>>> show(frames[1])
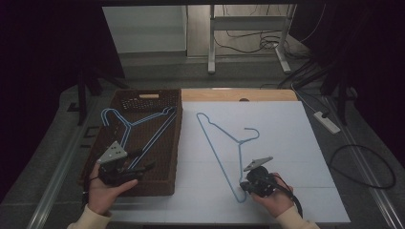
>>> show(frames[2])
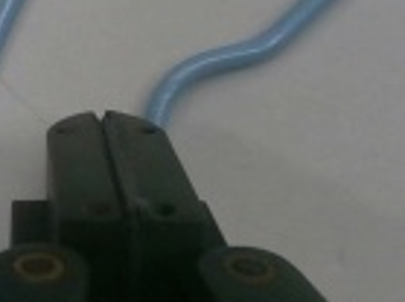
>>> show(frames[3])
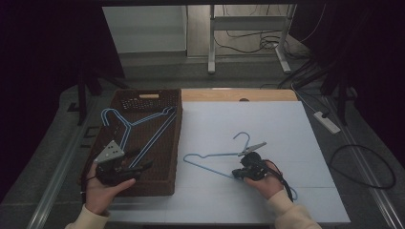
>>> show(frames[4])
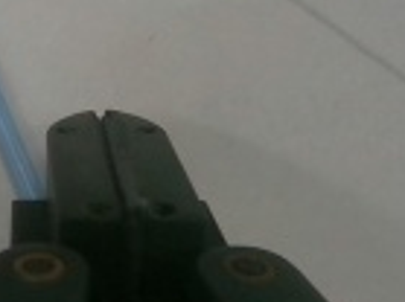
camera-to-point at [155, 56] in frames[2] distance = 5 inches
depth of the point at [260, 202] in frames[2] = 5 inches
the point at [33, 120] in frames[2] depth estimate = 5 inches
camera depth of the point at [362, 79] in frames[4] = 5 inches
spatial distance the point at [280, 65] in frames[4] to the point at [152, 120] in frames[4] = 1 inch
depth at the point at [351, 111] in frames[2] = 5 inches
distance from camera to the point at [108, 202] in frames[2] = 3 inches
